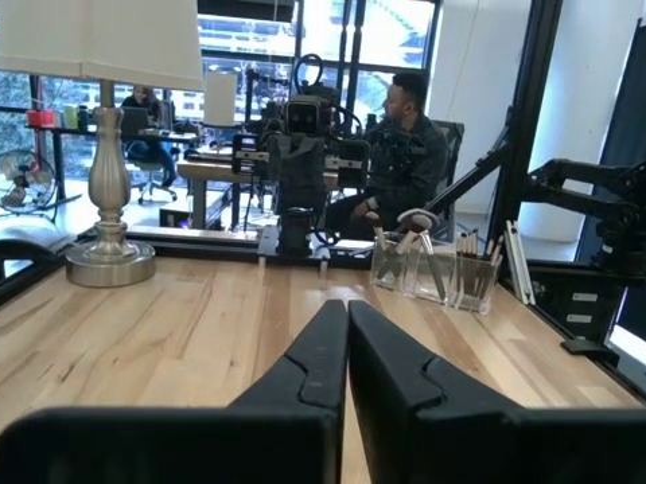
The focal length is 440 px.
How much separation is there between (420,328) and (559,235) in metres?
3.610

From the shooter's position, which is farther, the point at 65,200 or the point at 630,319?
the point at 65,200

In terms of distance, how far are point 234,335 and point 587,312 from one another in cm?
66.1

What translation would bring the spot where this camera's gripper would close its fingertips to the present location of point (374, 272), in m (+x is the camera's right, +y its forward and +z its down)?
(0.077, 0.601, 0.029)

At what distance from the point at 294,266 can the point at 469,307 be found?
300mm

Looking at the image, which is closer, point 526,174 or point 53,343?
point 53,343

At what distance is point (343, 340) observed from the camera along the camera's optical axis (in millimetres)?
81

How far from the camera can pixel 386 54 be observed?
11.927ft

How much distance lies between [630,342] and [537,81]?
2.446m

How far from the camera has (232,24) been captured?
3.673 meters

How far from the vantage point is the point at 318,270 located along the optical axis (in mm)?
764

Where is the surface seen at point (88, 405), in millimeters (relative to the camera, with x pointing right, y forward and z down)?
(-205, 370, 143)

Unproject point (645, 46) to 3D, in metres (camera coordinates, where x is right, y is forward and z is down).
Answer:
(1.736, 2.397, -1.056)

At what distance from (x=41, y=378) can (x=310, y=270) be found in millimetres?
443

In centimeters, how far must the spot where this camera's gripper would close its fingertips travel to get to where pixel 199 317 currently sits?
47.7

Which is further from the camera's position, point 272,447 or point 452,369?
point 452,369

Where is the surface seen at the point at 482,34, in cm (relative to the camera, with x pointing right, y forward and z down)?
(129.2, 357.9, -168.9)

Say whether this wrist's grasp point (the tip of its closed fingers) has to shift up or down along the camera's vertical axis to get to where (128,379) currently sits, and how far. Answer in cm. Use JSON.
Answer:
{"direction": "down", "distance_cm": 11.3}

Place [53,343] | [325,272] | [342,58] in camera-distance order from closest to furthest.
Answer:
[53,343] → [325,272] → [342,58]

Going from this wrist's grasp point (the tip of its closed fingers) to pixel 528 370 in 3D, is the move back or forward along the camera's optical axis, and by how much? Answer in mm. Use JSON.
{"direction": "forward", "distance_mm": 389}

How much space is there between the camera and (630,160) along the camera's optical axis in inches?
96.01

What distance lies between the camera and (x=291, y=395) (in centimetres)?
6.1

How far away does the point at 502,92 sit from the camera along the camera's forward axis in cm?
364.7

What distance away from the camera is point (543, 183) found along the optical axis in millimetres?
783

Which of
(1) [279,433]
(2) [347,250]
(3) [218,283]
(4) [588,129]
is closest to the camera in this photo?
(1) [279,433]

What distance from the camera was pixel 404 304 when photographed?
649mm

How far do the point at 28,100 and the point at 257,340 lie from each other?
430.3cm
